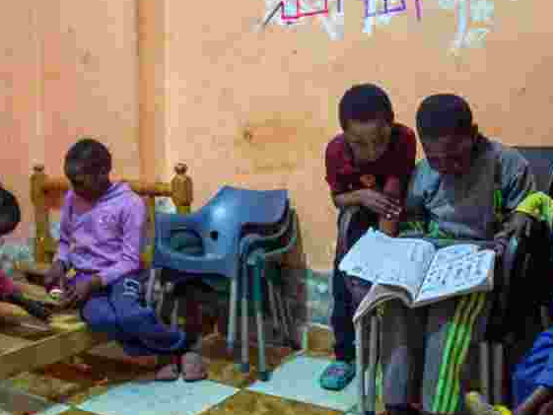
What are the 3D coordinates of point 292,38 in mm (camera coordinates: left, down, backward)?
(-74, -780, -2715)

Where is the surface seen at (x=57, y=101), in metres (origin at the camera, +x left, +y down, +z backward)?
(1.23, -0.60, -3.37)

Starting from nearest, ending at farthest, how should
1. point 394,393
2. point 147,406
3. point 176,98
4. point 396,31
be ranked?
point 394,393 → point 147,406 → point 396,31 → point 176,98

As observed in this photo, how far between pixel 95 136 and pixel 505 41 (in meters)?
2.14

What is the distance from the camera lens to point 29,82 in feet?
11.2

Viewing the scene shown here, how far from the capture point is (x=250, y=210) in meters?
2.55

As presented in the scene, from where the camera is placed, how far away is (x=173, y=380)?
7.43 feet

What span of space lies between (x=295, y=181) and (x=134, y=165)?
884mm

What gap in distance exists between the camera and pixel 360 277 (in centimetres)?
167

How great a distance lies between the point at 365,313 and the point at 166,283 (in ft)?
3.57

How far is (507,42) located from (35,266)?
7.67 ft

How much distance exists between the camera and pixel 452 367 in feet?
5.01

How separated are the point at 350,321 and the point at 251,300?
44cm

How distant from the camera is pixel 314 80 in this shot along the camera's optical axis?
267 centimetres

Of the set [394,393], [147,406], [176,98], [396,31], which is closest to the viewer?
[394,393]

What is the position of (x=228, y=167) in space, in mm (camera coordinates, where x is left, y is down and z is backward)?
(238, -203, -2965)

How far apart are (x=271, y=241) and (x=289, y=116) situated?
0.64 meters

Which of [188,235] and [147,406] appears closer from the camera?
[147,406]

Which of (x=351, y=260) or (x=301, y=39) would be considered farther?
(x=301, y=39)

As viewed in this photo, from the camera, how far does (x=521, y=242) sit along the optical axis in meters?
1.50

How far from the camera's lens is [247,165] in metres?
2.90

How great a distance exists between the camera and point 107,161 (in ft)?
7.89

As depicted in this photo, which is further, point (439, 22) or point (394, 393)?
point (439, 22)
